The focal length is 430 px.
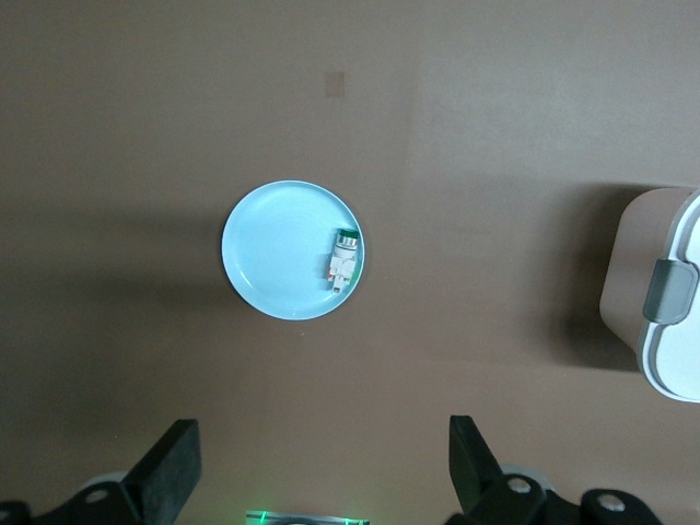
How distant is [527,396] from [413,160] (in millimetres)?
377

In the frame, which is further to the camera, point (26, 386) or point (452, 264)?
point (26, 386)

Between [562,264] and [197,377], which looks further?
[197,377]

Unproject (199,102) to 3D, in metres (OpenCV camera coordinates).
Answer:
(-0.191, -0.204, 0.521)

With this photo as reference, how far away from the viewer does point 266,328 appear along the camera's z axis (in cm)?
59.4

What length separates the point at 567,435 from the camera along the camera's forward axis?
2.066 feet

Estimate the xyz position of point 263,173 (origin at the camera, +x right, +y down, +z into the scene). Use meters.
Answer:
(-0.116, -0.120, 0.542)

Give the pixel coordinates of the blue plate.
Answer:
(283, 247)

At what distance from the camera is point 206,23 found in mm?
499

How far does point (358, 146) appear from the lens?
20.93 inches

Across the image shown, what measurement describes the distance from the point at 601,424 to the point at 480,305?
0.269 meters

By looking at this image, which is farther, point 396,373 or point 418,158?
point 396,373

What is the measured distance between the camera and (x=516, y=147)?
0.529 meters

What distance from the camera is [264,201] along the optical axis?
1.796 feet

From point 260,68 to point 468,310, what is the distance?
16.16 inches

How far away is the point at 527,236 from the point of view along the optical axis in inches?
21.93

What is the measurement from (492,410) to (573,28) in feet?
1.677

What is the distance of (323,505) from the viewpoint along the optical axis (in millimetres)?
667
